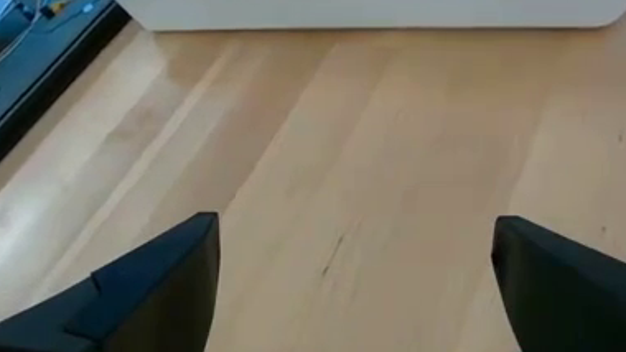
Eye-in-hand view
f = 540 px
| the surface at x=94, y=194 distance to camera | 35.7 cm. |
| the surface at x=551, y=55 camera distance | 28.4 cm. |
| the surface at x=277, y=51 depth value | 37.9 cm. |
| camera depth of the surface at x=387, y=264 | 24.6 cm. |
| the surface at x=572, y=99 depth estimate | 26.3 cm. |
| estimated depth of the surface at x=350, y=221 | 26.7 cm. |
